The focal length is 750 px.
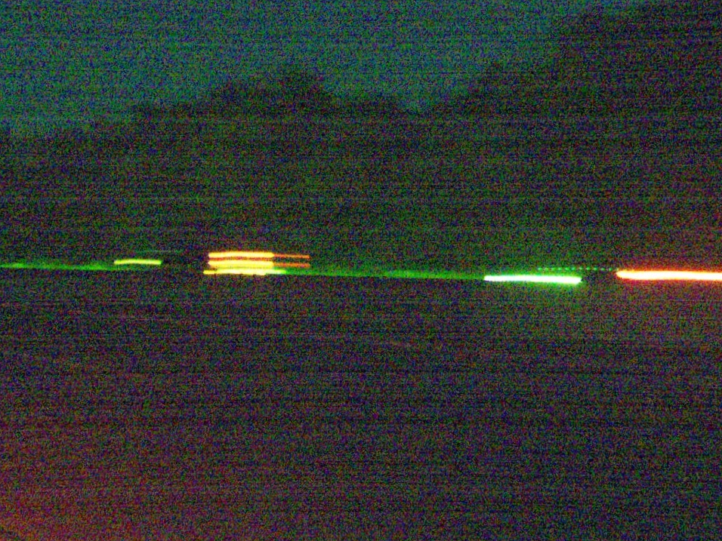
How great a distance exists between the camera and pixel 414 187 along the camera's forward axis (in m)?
39.0

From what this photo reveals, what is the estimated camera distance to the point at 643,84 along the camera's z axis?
35.8m

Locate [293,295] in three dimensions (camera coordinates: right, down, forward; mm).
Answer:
(-1364, 475, 15166)

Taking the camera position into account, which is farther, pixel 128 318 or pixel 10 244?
pixel 10 244

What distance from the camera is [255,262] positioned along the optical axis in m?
25.7

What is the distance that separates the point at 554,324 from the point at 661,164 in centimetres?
2307

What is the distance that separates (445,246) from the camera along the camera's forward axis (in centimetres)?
3865

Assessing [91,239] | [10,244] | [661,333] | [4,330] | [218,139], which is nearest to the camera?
[661,333]

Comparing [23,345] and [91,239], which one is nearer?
[23,345]

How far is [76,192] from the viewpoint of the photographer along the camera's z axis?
62.6m

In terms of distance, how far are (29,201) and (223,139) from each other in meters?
30.2

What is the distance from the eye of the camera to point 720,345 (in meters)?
9.77

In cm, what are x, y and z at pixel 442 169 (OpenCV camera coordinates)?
(423, -514, 3907)

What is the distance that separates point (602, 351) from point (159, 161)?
5010 cm

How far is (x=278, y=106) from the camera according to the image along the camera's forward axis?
51322 millimetres

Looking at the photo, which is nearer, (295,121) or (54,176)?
(295,121)

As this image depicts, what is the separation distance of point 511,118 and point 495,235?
592 cm

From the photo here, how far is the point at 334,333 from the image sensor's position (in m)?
12.7

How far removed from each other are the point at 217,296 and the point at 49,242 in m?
55.6

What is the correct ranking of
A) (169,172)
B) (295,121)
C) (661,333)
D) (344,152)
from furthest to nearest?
(169,172) → (295,121) → (344,152) → (661,333)

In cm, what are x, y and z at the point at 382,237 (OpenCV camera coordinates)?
(118, -179, 4161)

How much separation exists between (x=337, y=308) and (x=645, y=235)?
22037mm

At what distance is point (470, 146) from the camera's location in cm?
3707
